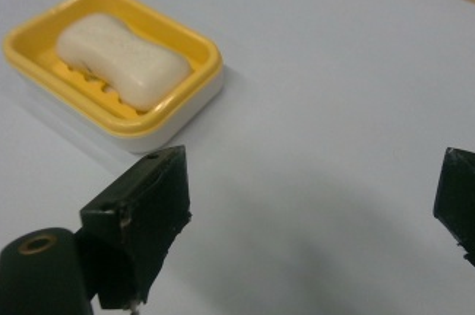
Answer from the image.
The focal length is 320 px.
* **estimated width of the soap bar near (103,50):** 4 cm
